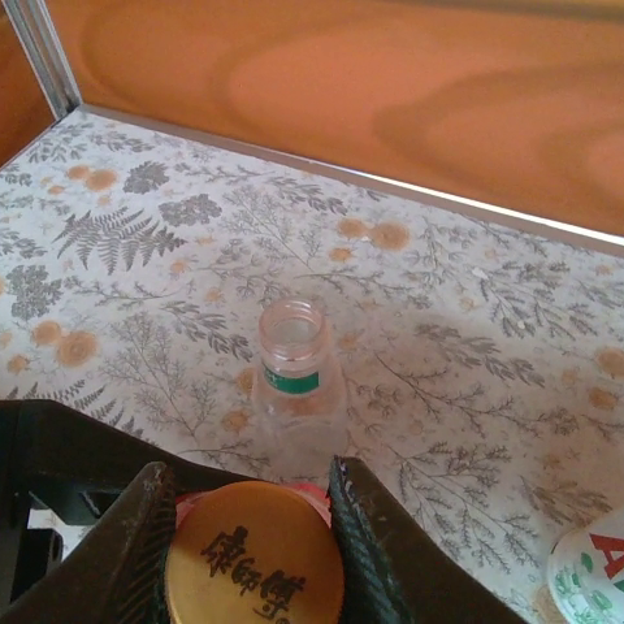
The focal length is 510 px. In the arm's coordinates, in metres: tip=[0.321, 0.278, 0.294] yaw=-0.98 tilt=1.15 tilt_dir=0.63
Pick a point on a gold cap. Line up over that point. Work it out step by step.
Gold cap: at (254, 553)
Going straight down, the gripper lands at: (250, 486)
Error right in the image ≈ 0.001 m
Error up in the image ≈ -0.014 m
Image right, in the arm's axes = (cos(yaw), sin(yaw)) = (cos(-0.98), sin(-0.98)) = (0.557, -0.830)
Image up, in the arm's axes = (-sin(yaw), cos(yaw)) = (0.830, 0.557)
Move = error right × image right + error up × image up = 0.001 × (0.557, -0.830) + (-0.014) × (0.830, 0.557) = (-0.011, -0.009) m
Goal = tip + move = (0.321, 0.278) + (-0.011, -0.009) = (0.310, 0.269) m
Length of the move = √((-0.011)² + (-0.009)²) = 0.014 m
Lined up before the move (within 0.02 m)? 0.014 < 0.02, so yes
